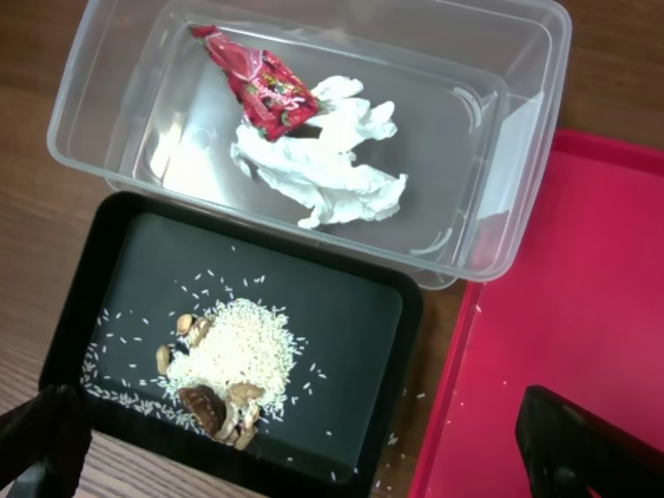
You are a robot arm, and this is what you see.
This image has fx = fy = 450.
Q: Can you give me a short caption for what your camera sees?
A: Sorting food scraps and rubbish on a table
Q: How far does the black tray located at column 336, row 311 sit from the white napkin located at column 331, row 158?
A: 12.5 cm
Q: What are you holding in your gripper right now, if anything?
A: Nothing; the gripper is open and empty
Q: Distance of the food scraps located at column 230, row 352 from camera < 22 cm? (Y/N)
A: N
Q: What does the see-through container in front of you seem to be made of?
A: It seems to be made of clear plastic.
